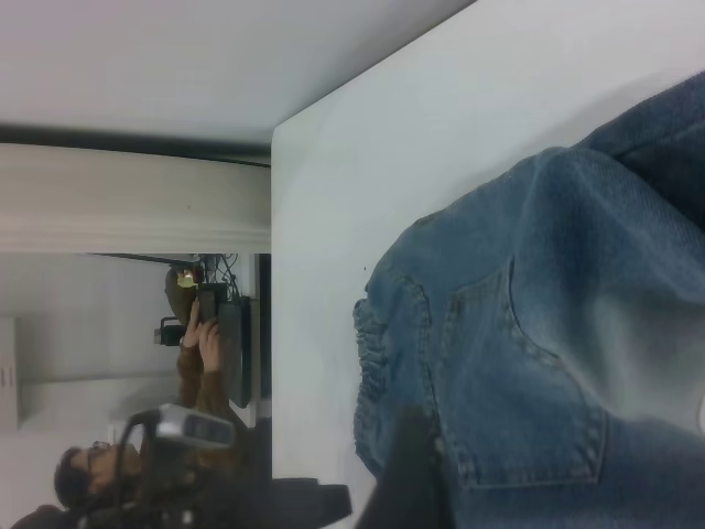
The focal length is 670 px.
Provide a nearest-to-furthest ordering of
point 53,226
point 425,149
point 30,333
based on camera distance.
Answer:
point 425,149, point 53,226, point 30,333

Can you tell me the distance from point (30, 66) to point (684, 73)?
0.558m

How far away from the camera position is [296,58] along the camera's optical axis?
0.611 meters

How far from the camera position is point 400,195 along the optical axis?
532 mm

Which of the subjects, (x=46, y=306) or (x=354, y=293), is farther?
(x=46, y=306)

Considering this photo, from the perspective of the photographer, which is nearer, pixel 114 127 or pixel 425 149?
pixel 425 149

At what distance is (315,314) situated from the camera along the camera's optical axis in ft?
2.428

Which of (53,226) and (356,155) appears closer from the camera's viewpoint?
(356,155)

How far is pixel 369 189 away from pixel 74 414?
7.450ft

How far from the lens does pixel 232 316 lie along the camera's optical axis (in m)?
1.796

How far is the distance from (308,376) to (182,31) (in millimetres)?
397

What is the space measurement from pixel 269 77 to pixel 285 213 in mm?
221

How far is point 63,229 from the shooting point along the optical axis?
0.863 metres

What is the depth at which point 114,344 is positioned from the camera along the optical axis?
8.478ft

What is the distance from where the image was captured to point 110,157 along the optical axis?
35.31 inches

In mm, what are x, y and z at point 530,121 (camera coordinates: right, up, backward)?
(104, 84, -379)

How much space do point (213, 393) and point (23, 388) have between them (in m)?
0.892

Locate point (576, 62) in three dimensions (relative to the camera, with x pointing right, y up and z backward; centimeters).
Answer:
(11.8, 10.6, -34.5)

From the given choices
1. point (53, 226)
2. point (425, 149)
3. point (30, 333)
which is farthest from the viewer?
point (30, 333)

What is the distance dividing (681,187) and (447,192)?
0.216 meters

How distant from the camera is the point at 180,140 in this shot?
3.139 feet

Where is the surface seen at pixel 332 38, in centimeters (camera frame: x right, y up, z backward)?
(-1.2, 19.3, -56.0)

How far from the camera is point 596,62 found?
332 mm
